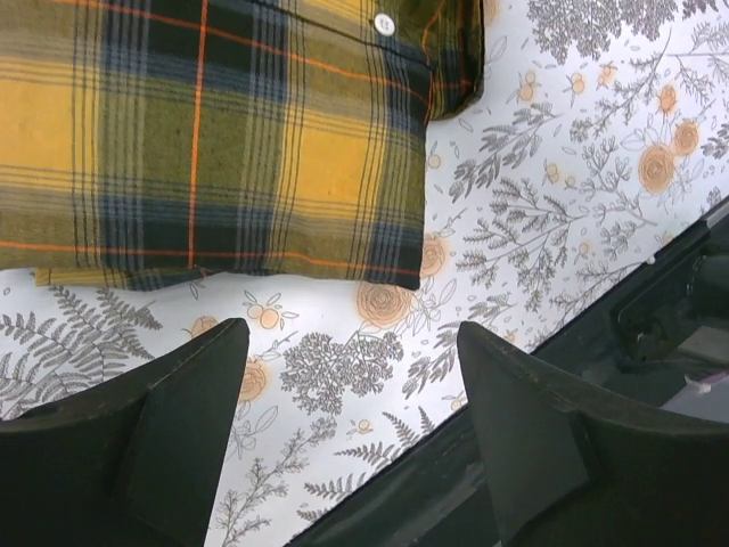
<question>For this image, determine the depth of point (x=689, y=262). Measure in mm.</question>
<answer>Approximately 384 millimeters.</answer>
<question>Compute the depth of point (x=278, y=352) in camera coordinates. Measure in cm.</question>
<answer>Approximately 28.5 centimeters.</answer>
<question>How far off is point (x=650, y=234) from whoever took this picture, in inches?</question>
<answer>Approximately 14.8 inches.</answer>
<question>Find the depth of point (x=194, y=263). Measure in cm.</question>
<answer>Approximately 21.9 centimeters.</answer>
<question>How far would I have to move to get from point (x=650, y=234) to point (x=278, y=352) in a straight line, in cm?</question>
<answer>Approximately 32.5 centimeters.</answer>
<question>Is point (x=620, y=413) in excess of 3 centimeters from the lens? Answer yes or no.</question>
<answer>Yes.</answer>
